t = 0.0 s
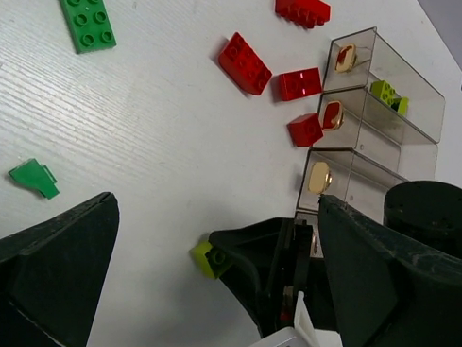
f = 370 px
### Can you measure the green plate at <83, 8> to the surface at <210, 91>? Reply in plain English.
Between the green plate at <83, 8> and the surface at <210, 91>, the distance is 14.0 cm.

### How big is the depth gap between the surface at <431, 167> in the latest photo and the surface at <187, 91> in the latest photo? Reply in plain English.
Measured from the camera, the surface at <431, 167> in the latest photo sits behind the surface at <187, 91> in the latest photo by 21.1 cm.

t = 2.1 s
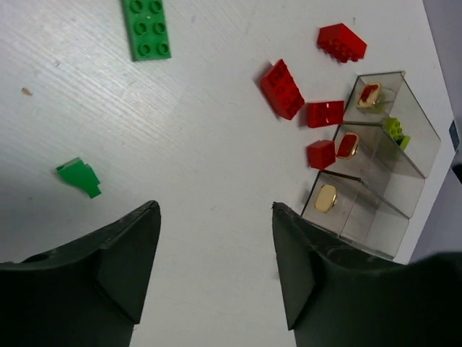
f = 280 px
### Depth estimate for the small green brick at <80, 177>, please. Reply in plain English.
The small green brick at <80, 177> has a depth from the camera of 22.0 cm.

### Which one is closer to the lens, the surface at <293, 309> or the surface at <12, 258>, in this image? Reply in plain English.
Comparing the surface at <293, 309> and the surface at <12, 258>, the smaller distance from the camera belongs to the surface at <293, 309>.

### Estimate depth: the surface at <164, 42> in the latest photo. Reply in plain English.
Measured from the camera, the surface at <164, 42> in the latest photo is 23.7 cm away.

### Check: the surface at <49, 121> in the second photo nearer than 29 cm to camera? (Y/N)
Y

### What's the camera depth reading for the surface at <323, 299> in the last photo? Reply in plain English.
The surface at <323, 299> in the last photo sits 7.2 cm from the camera.

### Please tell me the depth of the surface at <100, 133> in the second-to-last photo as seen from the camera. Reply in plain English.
Along the camera's viewing axis, the surface at <100, 133> in the second-to-last photo is 31.3 cm out.

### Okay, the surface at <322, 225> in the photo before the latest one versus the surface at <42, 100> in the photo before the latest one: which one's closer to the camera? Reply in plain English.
Weighing the surface at <322, 225> in the photo before the latest one against the surface at <42, 100> in the photo before the latest one for camera distance, the nearer is the surface at <322, 225> in the photo before the latest one.

